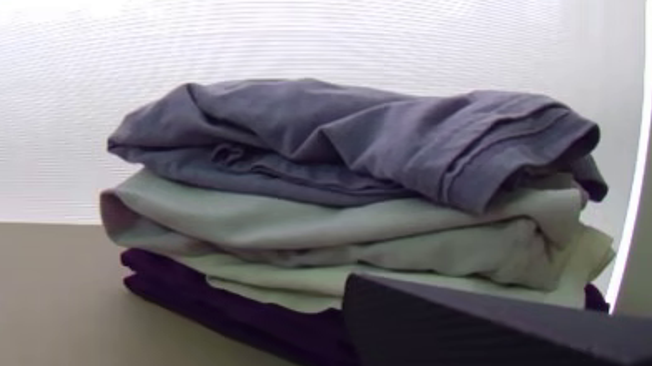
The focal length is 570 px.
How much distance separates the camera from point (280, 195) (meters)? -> roughly 0.342 m
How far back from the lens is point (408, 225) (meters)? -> roughly 0.283 m
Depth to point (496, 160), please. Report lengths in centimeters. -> roughly 26.4 cm
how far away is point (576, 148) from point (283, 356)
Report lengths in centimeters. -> roughly 21.3 cm
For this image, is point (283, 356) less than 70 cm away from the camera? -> yes
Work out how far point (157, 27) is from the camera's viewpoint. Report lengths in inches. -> roughly 22.5 in
